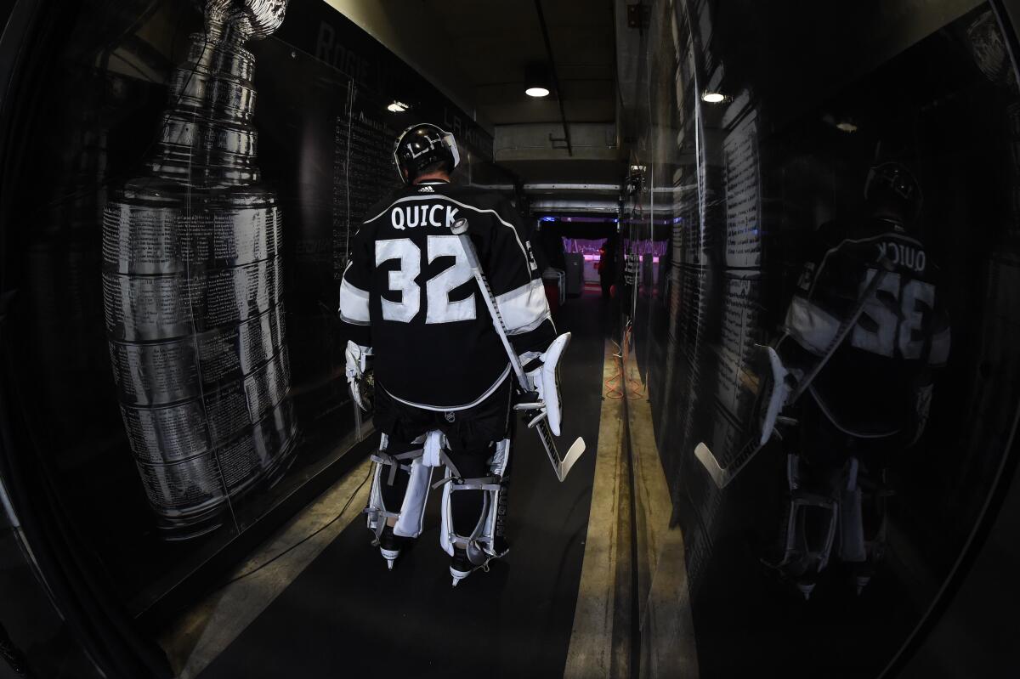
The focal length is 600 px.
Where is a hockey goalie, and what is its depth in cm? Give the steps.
Position in the image: (445, 352)
Endpoints: (438, 127), (454, 585)
Apparent size = √((454 - 438)² + (585 - 127)²) = 458 px
Physical size ≈ 182.8 cm
Distance from the camera = focal length · physical size / apparent size = 600 · 182.8 / 458 = 239.5 cm
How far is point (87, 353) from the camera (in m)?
2.049
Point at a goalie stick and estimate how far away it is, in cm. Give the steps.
Position in the image: (513, 358)
Endpoints: (456, 221), (566, 476)
Apparent size = √((566 - 456)² + (476 - 221)²) = 278 px
Physical size ≈ 110.9 cm
Distance from the camera = focal length · physical size / apparent size = 600 · 110.9 / 278 = 239.4 cm
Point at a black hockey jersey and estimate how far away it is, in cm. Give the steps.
Position in the image: (442, 294)
Endpoints: (433, 182), (450, 410)
Apparent size = √((450 - 433)² + (410 - 182)²) = 229 px
Physical size ≈ 89.2 cm
Distance from the camera = focal length · physical size / apparent size = 600 · 89.2 / 229 = 233.7 cm
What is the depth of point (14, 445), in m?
1.787
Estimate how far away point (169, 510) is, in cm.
232.9
